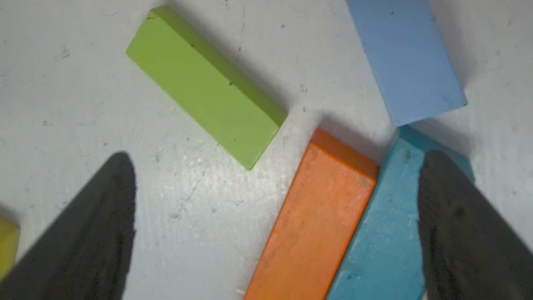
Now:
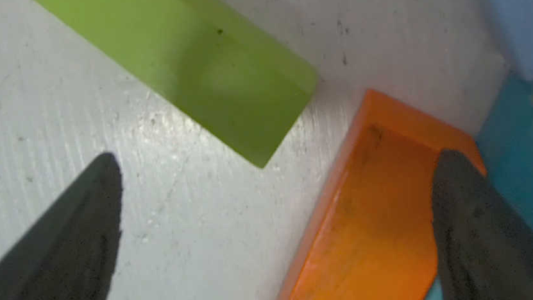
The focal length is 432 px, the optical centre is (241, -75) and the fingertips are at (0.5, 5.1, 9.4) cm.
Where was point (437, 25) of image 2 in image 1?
[356, 91]
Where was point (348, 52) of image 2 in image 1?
[306, 103]
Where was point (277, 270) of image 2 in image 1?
[257, 245]
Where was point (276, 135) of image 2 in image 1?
[259, 151]
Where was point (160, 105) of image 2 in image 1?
[194, 127]
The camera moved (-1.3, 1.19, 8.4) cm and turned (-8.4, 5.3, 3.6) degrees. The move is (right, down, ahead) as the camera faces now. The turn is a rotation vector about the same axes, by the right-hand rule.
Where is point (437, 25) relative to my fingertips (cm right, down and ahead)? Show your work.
In image 1: (356, 91)
Lens distortion: small
With the camera's turn undone = (356, 91) rotated by (8.4, -5.3, -3.6) degrees = (318, 13)
Disparity in x = 318 - 437 = -119 px
Pixels from centre = 318 - 241 = 77 px
Depth = (focal length * move right - pixels from centre * move ahead) / disparity = (432 * (-1.3) - 77 * 8.4) / (-119) = (-561.6 - 646.8) / (-119) = -1208.4 / (-119) = 10.2 cm
Right of the camera: about 4.6 cm
Down from the camera: about 2.2 cm
From the fingertips = (right, down, depth) - fingertips = (4.6, 2.2, 10.2) - (0.5, 5.1, 9.4) = (4.1, -2.9, 0.8) cm
If I closed now, would that point be between the fingertips? no
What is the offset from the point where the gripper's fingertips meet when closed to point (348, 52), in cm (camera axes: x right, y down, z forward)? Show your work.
In image 1: (306, 103)
Lens distortion: small
With the camera's turn undone = (306, 103) rotated by (8.4, -5.3, -3.6) degrees = (272, 28)
Disparity in x = 272 - 348 = -76 px
Pixels from centre = 272 - 241 = 31 px
Depth = (focal length * move right - pixels from centre * move ahead) / disparity = (432 * (-1.3) - 31 * 8.4) / (-76) = (-561.6 - 260.4) / (-76) = -822 / (-76) = 10.8 cm
Right of the camera: about 2.7 cm
Down from the camera: about 2.9 cm
From the fingertips = (right, down, depth) - fingertips = (2.7, 2.9, 10.8) - (0.5, 5.1, 9.4) = (2.2, -2.2, 1.4) cm
If I closed now, would that point be between the fingertips? no
